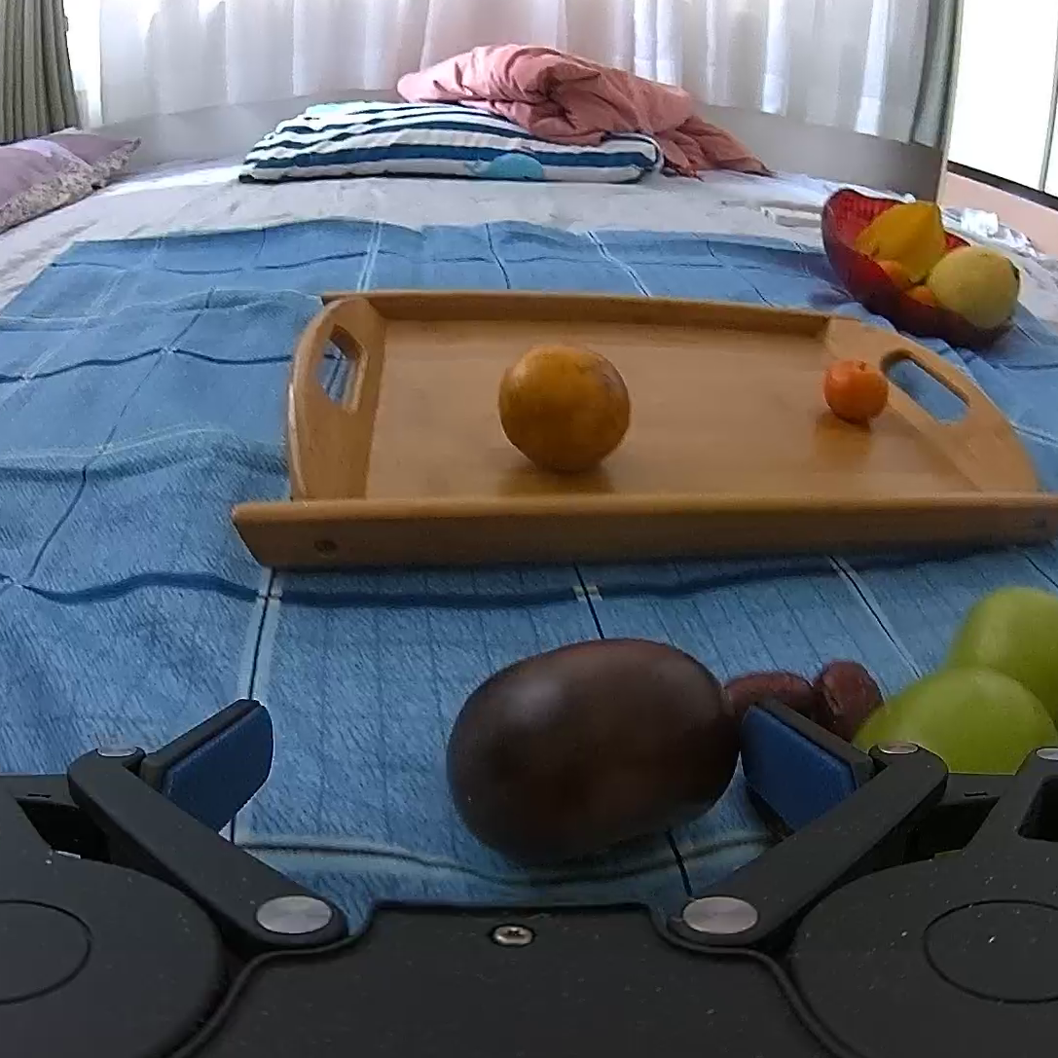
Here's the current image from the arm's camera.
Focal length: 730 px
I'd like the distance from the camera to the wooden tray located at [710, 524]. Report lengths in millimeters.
around 259 millimeters

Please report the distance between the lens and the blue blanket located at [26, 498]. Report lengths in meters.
around 0.281 meters

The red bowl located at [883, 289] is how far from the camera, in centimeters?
around 55.2 centimeters

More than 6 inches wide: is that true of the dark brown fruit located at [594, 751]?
no

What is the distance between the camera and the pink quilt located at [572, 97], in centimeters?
around 106.9 centimeters

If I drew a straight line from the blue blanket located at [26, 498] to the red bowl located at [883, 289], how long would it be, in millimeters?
around 642 millimeters

